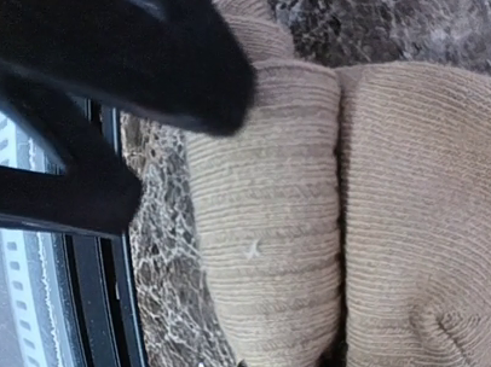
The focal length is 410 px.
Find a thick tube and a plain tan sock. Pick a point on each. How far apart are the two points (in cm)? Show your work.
Thick tube: at (267, 237), depth ~ 6.8 cm
Plain tan sock: at (487, 261), depth ~ 6.2 cm
Gap across the image ~ 3.6 cm
Depth gap = 6.8 - 6.2 = 0.6 cm
Straight-line distance = sqrt(gap across the image**2 + depth gap**2) = sqrt(3.6**2 + 0.6**2) = 3.6 cm
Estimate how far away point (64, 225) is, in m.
0.068
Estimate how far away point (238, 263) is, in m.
0.070
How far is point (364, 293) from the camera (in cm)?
7.1
